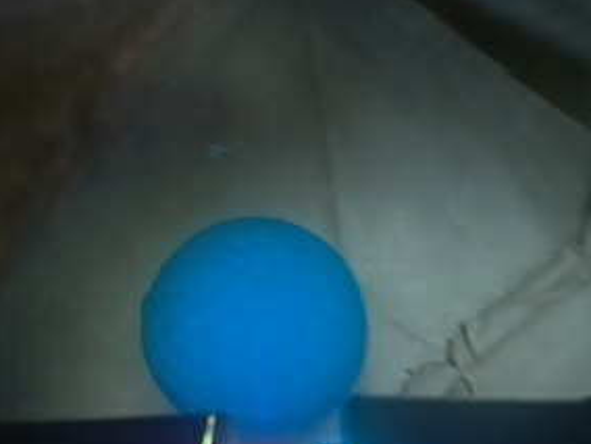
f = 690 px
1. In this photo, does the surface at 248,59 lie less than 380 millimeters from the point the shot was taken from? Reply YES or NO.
YES
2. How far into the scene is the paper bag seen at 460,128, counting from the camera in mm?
146
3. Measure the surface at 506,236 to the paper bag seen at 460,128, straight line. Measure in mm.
24
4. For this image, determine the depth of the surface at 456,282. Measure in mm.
144
